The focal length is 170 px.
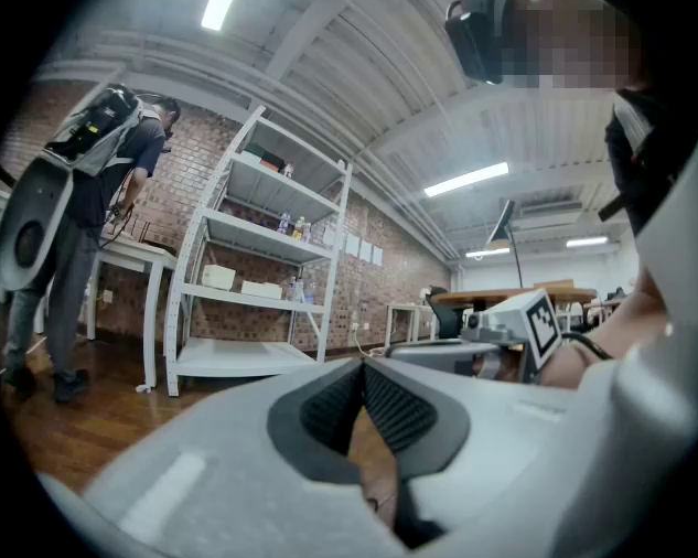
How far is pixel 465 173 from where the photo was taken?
1591 mm

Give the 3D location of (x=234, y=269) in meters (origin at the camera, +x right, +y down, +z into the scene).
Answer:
(-0.985, -0.080, 1.268)

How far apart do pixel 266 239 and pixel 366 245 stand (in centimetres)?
153.2

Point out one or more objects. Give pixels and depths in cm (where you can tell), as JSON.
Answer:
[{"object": "white shelf rack", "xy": [261, 272], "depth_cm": 141.8}, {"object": "backpack", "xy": [97, 125]}]

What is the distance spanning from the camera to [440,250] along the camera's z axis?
4284mm

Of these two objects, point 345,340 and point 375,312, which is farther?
point 375,312

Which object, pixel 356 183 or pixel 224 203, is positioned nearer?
pixel 224 203

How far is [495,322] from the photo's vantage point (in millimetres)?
141

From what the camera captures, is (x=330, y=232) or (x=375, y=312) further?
(x=375, y=312)

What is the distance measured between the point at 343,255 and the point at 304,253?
0.84m

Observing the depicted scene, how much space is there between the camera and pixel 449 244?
367.8 centimetres

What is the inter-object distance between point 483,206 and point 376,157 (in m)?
2.40

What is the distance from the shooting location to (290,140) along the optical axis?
1.04 m

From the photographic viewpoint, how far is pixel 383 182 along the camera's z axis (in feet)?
7.09

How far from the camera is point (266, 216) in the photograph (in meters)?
1.46

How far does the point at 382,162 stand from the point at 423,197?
135.3 cm

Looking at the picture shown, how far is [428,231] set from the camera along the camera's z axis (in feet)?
10.67

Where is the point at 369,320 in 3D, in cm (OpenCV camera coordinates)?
(30.1, 59.6, 233.9)
